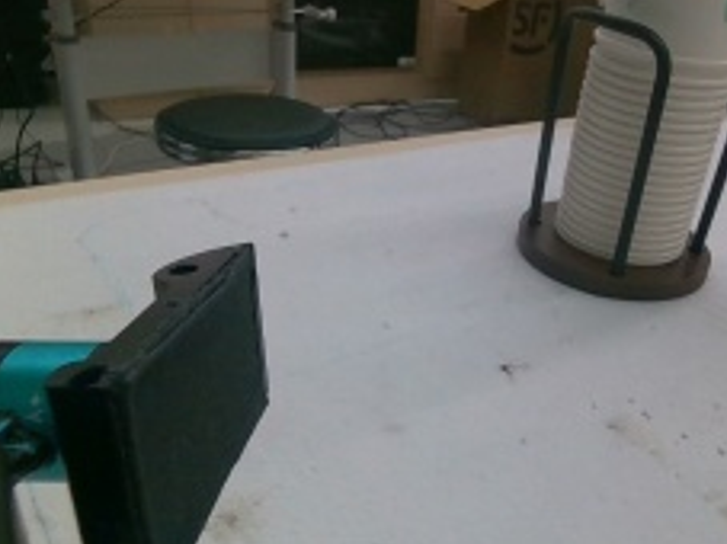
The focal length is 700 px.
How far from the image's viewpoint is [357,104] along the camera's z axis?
297.6cm

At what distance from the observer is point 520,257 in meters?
0.375

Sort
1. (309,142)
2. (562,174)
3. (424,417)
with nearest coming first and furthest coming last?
(424,417)
(562,174)
(309,142)

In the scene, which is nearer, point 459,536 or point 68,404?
point 68,404

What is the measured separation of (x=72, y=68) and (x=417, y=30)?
1617mm

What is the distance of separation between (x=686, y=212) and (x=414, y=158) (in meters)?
0.217

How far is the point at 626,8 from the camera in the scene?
1.007 ft

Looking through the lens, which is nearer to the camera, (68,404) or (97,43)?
(68,404)

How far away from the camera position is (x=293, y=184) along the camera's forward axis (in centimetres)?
45.1

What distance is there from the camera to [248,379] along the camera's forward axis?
3.89 inches

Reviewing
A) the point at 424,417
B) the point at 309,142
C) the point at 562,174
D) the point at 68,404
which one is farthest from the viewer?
the point at 309,142

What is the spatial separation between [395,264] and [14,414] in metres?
0.288

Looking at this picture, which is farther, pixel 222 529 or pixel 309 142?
pixel 309 142

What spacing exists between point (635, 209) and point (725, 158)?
68mm

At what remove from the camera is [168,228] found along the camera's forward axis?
0.388 m

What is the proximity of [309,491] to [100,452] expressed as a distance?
6.44 inches

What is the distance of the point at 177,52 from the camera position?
6.925 ft

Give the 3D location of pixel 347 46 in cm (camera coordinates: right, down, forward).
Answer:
(-5.5, -90.8, 284.0)

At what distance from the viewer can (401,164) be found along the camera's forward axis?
0.494 metres

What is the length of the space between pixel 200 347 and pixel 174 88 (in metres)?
2.205

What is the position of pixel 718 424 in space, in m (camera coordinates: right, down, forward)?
(0.139, 0.060, 0.255)

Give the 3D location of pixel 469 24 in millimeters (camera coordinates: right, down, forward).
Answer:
(447, -1040, 2885)

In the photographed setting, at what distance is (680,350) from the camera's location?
300 mm
